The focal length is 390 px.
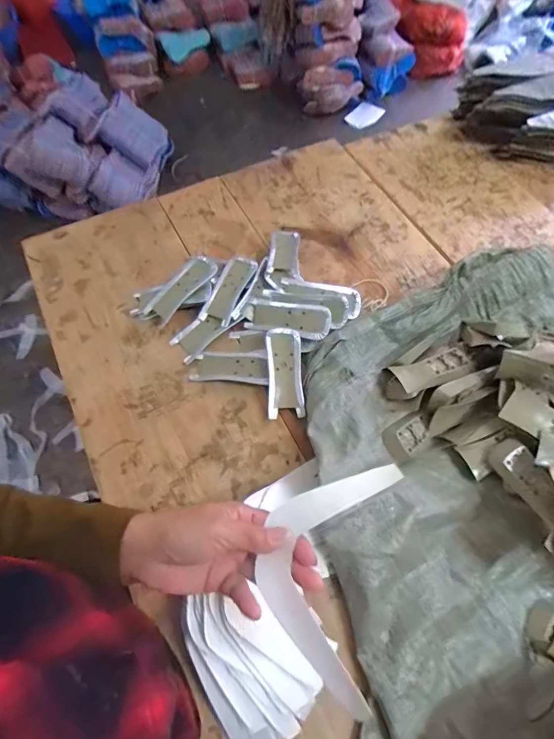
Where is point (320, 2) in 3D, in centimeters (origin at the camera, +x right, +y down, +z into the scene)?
(20.5, -171.6, 180.5)

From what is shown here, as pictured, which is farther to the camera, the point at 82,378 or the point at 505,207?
the point at 505,207

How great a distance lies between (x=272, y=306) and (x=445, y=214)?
37.9cm

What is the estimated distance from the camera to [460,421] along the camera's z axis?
49.4cm

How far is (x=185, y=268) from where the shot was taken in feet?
1.832

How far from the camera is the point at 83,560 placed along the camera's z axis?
0.308m

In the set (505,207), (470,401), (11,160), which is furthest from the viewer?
(11,160)

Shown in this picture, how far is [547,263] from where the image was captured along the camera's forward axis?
0.572m

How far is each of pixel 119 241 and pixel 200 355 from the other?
0.854 feet

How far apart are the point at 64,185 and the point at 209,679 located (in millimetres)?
1596

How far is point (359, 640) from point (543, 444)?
0.934 feet

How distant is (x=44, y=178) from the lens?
4.500 feet

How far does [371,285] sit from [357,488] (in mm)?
380

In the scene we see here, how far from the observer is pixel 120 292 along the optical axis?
0.576 meters

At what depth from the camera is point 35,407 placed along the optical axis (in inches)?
48.99

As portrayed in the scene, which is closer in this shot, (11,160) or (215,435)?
(215,435)

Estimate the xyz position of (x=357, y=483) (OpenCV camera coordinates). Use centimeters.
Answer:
(6.7, 9.4, 31.9)

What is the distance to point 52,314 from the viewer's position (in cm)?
55.6

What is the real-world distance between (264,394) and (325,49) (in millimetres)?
2185

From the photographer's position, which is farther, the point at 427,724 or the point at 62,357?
the point at 62,357

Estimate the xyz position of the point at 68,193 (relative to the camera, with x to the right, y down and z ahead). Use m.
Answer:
(-0.779, -0.659, 1.440)

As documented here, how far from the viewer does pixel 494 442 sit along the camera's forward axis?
0.458m

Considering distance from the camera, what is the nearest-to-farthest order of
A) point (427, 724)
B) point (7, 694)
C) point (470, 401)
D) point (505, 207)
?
point (7, 694)
point (427, 724)
point (470, 401)
point (505, 207)
